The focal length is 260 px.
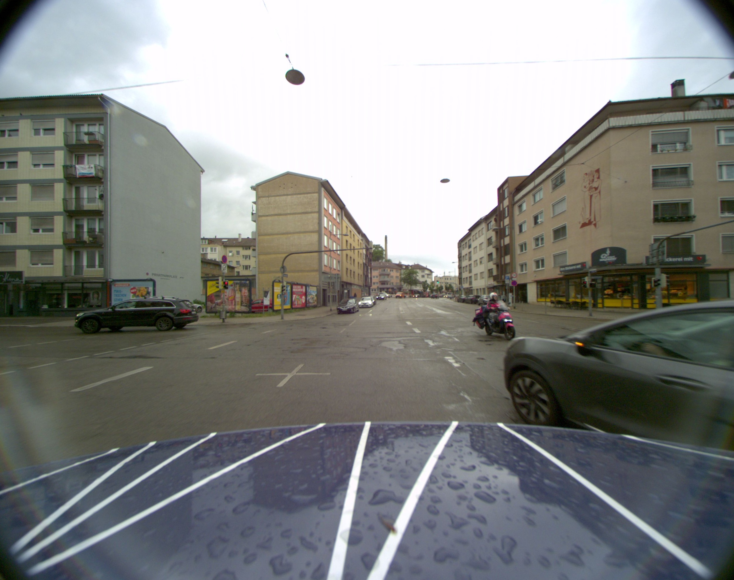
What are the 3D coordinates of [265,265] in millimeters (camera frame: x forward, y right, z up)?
(37953, -15110, 4074)

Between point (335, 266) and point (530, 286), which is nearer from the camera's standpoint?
point (530, 286)

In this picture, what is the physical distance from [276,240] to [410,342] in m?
31.4

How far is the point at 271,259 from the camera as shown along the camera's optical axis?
3785 centimetres

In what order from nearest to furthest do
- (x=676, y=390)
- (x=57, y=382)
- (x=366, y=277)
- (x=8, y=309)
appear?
(x=676, y=390) → (x=57, y=382) → (x=8, y=309) → (x=366, y=277)

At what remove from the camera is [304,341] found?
396 inches

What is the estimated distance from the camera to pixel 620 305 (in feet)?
70.4

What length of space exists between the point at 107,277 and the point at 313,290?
18671 mm

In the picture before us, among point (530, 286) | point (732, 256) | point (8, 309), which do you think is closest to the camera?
point (732, 256)

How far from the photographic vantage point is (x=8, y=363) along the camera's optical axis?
7340 millimetres

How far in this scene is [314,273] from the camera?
3676 centimetres

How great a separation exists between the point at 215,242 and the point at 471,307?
224 feet

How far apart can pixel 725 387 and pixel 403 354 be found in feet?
27.3

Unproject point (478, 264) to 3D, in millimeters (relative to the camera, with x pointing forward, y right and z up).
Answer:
(54722, 23264, 5983)

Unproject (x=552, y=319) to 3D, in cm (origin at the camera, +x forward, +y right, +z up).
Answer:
(2338, 1673, -237)

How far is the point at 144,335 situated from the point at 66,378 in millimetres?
8070

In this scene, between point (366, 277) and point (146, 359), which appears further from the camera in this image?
point (366, 277)

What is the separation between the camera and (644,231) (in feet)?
67.6

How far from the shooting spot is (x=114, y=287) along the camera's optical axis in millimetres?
21414

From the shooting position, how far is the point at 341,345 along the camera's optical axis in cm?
913

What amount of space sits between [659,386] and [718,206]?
31.8 metres

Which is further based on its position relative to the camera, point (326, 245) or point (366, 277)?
point (366, 277)

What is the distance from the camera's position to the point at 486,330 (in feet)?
32.5
